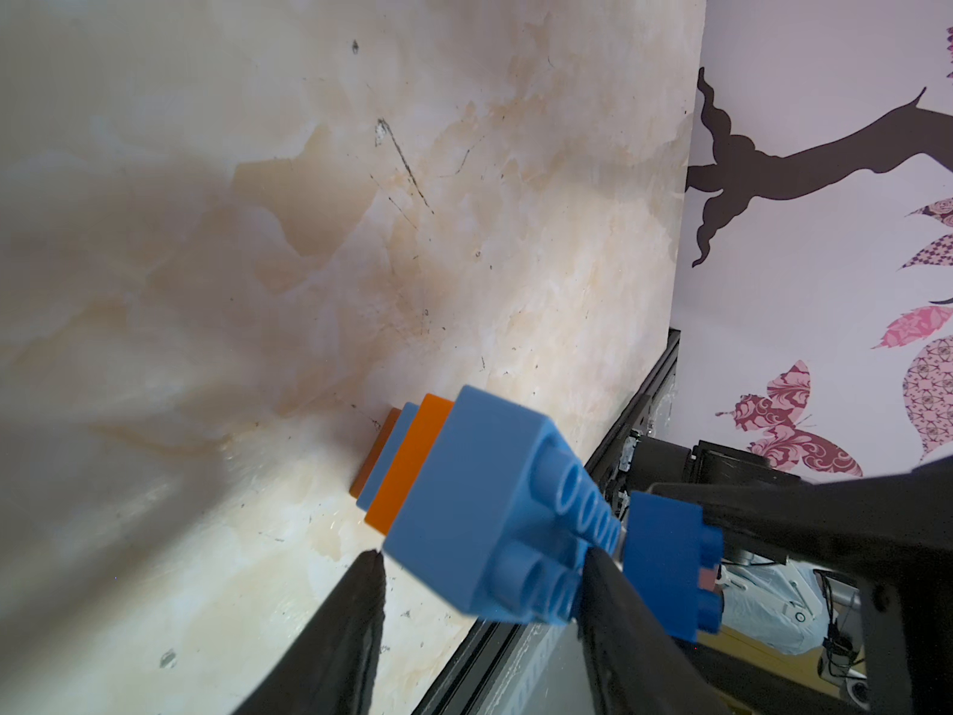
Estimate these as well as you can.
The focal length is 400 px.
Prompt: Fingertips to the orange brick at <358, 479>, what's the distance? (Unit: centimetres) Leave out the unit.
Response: 5.7

